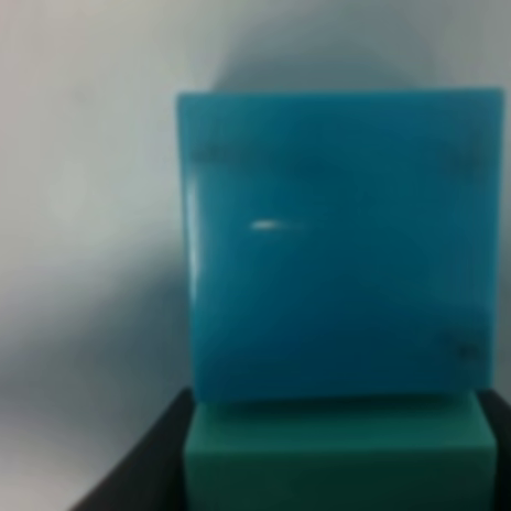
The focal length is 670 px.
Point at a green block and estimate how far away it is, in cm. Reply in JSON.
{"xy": [339, 456], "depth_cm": 8.5}
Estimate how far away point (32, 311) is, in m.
0.12
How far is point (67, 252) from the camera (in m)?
0.12
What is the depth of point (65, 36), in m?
0.12
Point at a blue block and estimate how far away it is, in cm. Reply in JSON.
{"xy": [339, 241], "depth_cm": 8.5}
